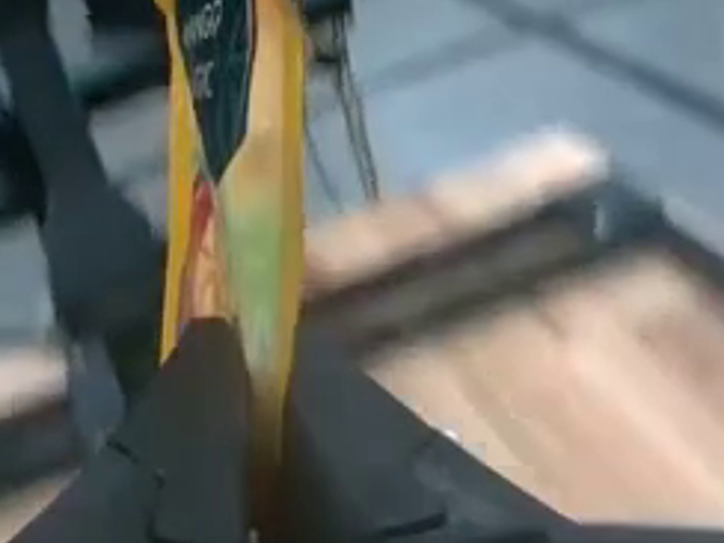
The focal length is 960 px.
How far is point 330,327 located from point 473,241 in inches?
5.08

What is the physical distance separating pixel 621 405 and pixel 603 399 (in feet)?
0.035

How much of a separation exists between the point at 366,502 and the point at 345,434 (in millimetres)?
10

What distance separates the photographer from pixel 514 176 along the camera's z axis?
83.6 cm

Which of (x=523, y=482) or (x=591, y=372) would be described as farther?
(x=591, y=372)

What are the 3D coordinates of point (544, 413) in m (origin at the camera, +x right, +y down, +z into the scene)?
(0.106, 0.085, 0.632)

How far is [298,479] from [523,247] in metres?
0.678

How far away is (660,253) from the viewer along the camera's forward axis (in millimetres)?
732

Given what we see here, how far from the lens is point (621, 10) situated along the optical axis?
9.965 ft

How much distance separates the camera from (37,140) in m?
0.585

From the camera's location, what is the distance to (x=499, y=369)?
2.195 feet

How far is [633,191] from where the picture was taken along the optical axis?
2.523ft

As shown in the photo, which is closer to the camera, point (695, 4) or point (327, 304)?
point (327, 304)

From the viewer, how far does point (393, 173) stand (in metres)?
2.535

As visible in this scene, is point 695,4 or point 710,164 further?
point 695,4

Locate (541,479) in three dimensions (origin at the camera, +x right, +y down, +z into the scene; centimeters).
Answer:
(9.6, 11.6, 59.0)

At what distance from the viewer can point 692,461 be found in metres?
0.587
